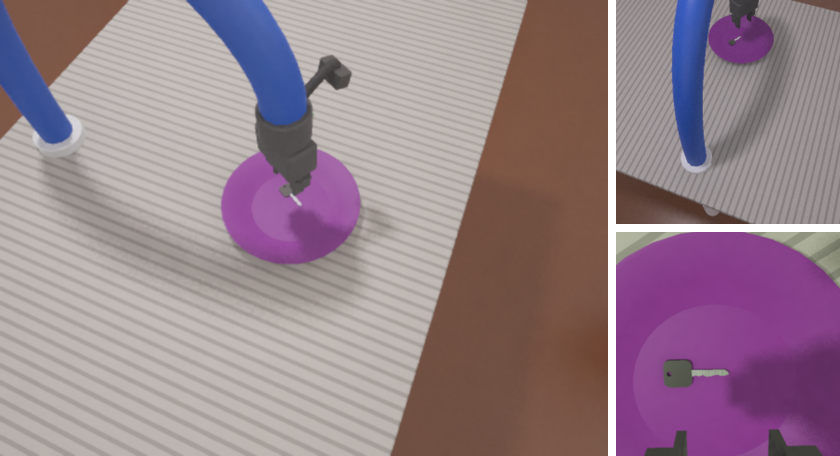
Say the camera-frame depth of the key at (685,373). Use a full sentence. The key at (685,373) lies at roughly 23.4 cm from the camera.
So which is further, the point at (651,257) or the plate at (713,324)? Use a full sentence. Of the point at (651,257) and the plate at (713,324), the one sitting further away is the plate at (713,324).
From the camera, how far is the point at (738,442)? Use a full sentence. The distance from the camera to the point at (738,442) is 25.4 cm.
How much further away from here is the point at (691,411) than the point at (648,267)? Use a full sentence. The range offset of the point at (691,411) beyond the point at (648,267) is 4.1 cm.
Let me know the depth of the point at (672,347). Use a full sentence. The distance between the camera and the point at (672,347) comes out to 23.3 cm.
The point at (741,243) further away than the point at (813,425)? no
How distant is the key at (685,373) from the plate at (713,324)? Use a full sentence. The 3D distance between the plate at (713,324) and the key at (685,373) comes to 4.5 cm.
